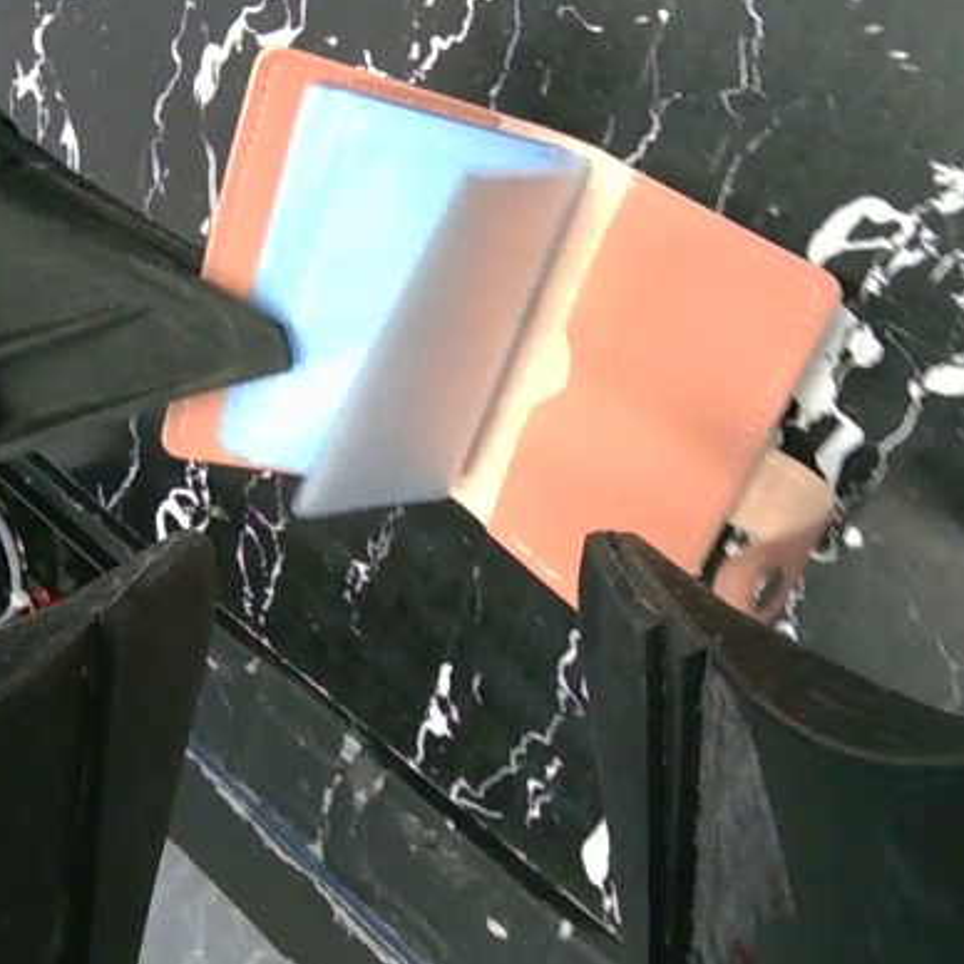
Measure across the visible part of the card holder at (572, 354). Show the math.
True size ~ 13.4 cm
Edges: (208, 249), (769, 436)
Size in the image = sqrt((769 - 208)**2 + (436 - 249)**2) = 591 px
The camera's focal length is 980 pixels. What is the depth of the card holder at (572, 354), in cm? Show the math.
Depth = focal length * true size / size in the image = 980 * 13.4 / 591 = 22.2 cm
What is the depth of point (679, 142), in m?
0.228
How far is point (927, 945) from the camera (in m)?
0.056
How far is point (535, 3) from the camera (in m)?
0.244
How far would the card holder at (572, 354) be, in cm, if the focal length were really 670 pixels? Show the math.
Depth = focal length * true size / size in the image = 670 * 13.4 / 591 = 15.2 cm
